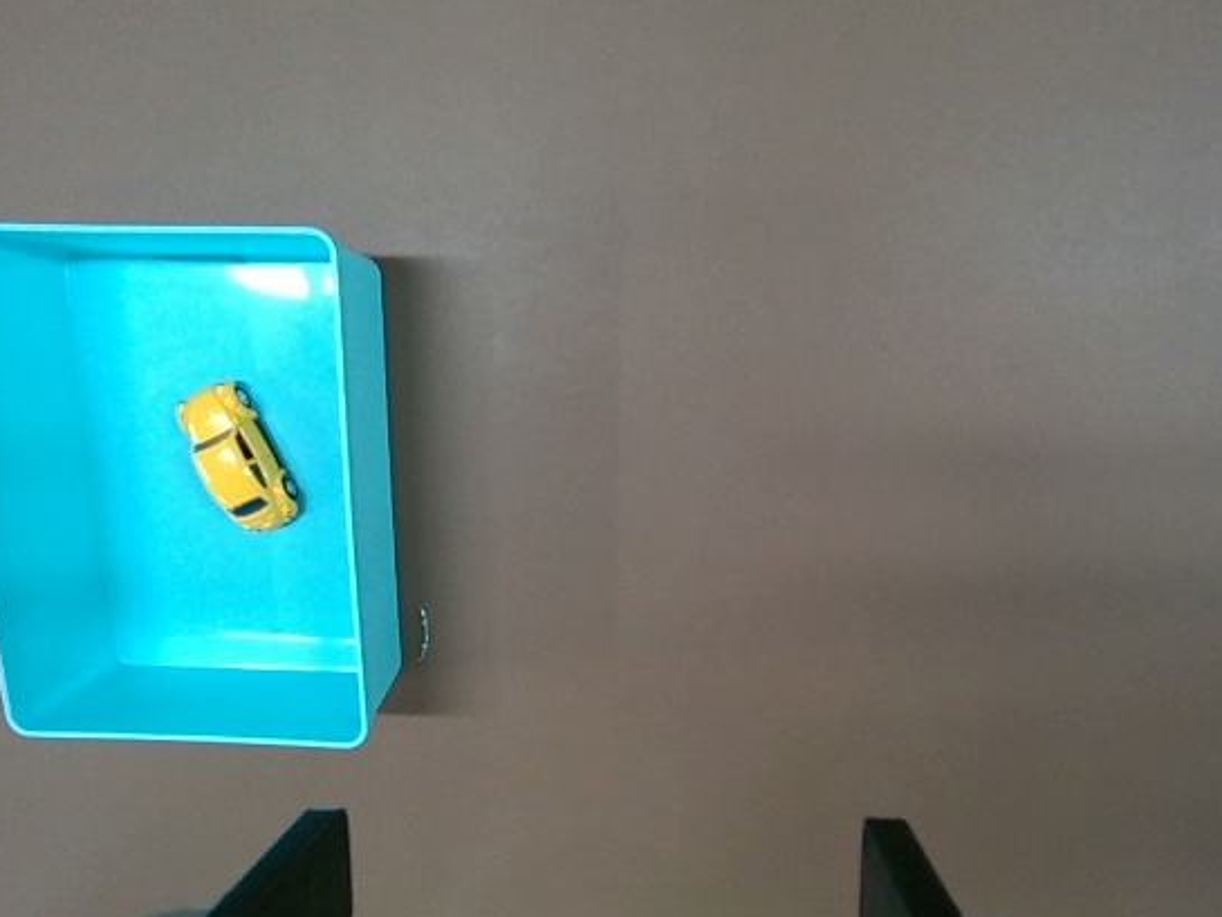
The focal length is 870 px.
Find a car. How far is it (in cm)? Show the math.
Pixel: (241, 460)
Endpoints: (199, 390), (271, 527)
Size in the image = sqrt((271 - 199)^2 + (527 - 390)^2) = 155 px
Actual size ≈ 10.4 cm
Depth = focal length * actual size / size in the image = 870 * 10.4 / 155 = 58.4 cm
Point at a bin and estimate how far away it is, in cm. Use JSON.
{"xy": [366, 507], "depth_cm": 56.1}
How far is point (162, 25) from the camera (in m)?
0.559
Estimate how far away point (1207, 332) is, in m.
0.587
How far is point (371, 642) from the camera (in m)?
0.568
